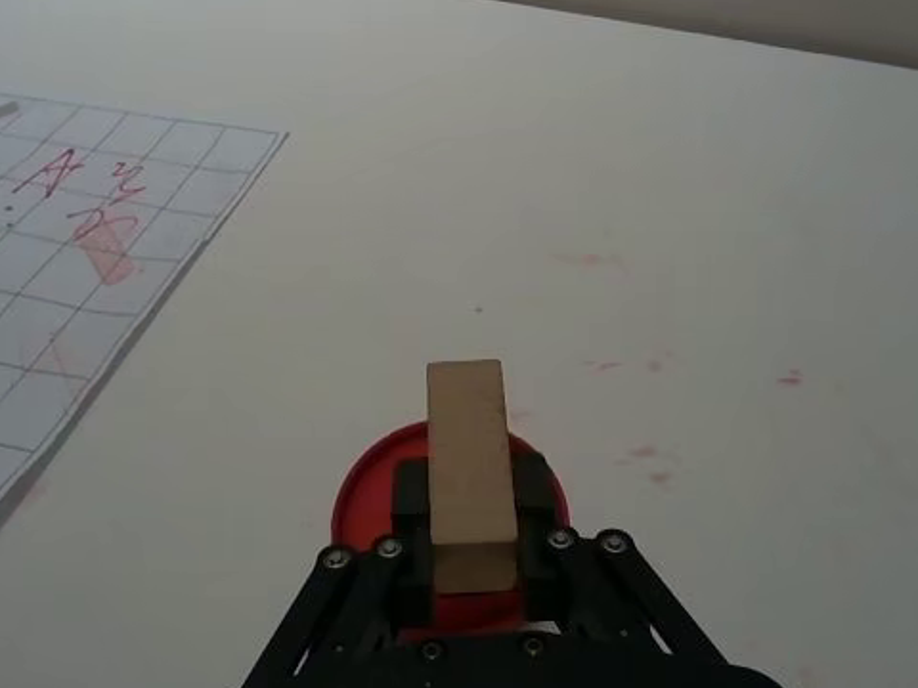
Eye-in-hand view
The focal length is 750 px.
Q: width of the stamp @ [469, 474]? In centimetres, please.
A: Best guess: 2cm.
Q: The stamp @ [469, 474], length end to end? In centimetres, please.
A: I'd say 5cm.
Q: how far away is the stamp @ [469, 474] from the camera in this shot
In centimetres, please.
A: 16cm, roughly.
Q: Find the real distance, not the image one, between the white table @ [700, 209] and the stamp @ [469, 474]. In centimetres, please.
A: approx 19cm
